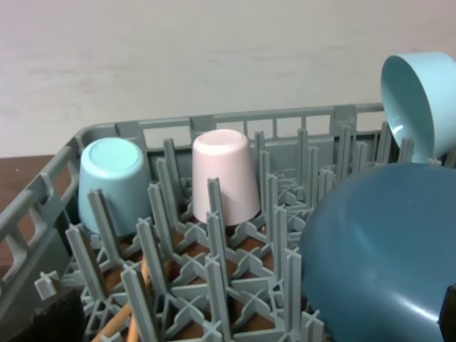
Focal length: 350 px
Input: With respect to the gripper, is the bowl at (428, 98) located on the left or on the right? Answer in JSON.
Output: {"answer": "right"}
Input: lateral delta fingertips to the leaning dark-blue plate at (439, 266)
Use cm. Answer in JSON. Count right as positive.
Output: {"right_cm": 9.7}
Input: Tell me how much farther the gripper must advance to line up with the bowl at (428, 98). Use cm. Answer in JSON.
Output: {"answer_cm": 24.1}
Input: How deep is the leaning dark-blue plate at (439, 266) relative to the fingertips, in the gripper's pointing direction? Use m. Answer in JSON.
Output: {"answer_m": 0.086}
